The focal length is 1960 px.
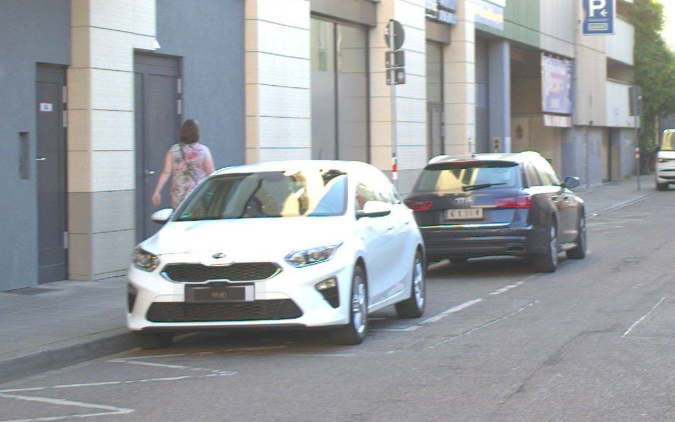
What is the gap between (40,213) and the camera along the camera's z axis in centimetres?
1909

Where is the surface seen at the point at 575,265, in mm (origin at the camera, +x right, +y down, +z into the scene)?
(2957, 673, 24301)

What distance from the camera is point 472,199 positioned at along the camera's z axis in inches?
904

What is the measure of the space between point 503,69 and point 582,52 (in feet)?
35.6

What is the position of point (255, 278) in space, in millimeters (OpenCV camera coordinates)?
(-607, 491, 14418)

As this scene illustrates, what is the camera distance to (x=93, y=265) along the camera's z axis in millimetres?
20347

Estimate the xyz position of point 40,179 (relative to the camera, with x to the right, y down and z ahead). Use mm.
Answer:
(-2896, -304, 19069)

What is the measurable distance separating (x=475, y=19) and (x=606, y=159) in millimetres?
23311

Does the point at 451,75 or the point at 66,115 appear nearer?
the point at 66,115

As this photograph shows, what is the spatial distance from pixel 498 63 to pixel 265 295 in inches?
1273

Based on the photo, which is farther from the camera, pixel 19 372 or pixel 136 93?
pixel 136 93

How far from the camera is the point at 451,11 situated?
38260 mm

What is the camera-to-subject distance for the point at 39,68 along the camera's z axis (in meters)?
19.0

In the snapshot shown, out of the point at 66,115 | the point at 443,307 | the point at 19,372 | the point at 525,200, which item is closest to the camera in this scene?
the point at 19,372

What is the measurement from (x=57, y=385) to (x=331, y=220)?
323cm

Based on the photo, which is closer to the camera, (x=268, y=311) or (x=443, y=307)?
(x=268, y=311)

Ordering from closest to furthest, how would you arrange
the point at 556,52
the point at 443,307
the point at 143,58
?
the point at 443,307 → the point at 143,58 → the point at 556,52

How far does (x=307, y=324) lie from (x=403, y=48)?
20.1m

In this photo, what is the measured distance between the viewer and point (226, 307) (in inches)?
578

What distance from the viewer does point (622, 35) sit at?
65.6 metres

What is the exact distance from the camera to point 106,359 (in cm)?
1462

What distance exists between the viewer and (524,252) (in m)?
23.5

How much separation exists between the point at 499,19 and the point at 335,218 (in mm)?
28783
